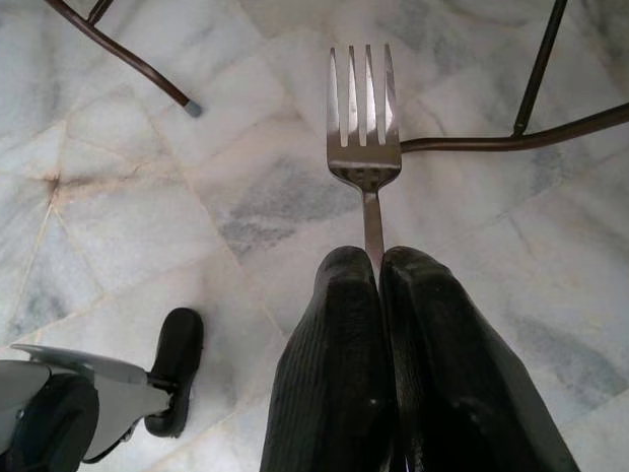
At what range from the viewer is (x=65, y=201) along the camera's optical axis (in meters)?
0.75

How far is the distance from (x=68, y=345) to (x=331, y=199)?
0.51 meters

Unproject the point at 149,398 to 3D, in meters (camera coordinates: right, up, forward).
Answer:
(-0.204, -0.200, 0.502)

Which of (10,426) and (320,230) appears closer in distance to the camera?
(10,426)

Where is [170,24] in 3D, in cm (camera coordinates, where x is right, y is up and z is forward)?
(-30.9, 45.4, 86.0)

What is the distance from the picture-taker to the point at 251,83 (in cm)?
80.3

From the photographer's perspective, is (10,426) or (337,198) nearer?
(10,426)

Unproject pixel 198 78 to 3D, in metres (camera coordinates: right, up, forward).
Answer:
(-0.235, 0.318, 0.813)

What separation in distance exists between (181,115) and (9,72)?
40.6 cm

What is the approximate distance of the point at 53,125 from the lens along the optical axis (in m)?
0.80

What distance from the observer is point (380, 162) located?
0.12 metres

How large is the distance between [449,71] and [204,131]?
49.9cm

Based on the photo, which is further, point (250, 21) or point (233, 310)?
point (250, 21)

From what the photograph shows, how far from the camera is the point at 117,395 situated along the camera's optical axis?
42.3 cm

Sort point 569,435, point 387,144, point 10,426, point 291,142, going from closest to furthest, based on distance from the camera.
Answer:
point 387,144
point 10,426
point 569,435
point 291,142

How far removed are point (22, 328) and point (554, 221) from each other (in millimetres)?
926

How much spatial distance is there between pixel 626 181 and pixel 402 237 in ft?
1.33

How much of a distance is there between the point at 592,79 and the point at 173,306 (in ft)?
2.99

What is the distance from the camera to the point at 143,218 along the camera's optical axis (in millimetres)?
733

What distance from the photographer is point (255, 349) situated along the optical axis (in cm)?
66.1

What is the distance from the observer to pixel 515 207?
0.70 metres

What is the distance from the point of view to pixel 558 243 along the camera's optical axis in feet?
2.24

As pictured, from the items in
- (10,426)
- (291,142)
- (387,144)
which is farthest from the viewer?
(291,142)
